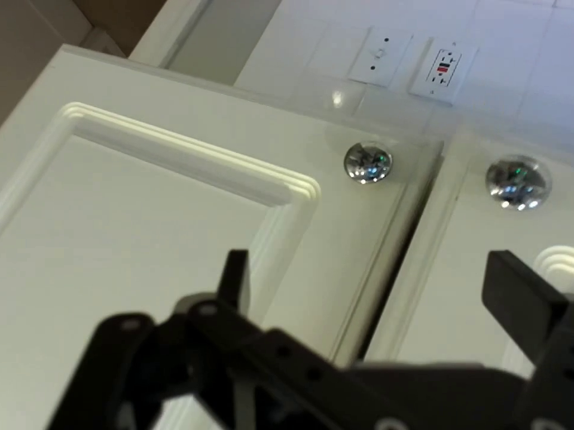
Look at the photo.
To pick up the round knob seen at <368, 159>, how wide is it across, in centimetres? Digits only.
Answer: 3.1
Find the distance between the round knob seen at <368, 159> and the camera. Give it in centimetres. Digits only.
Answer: 28.4
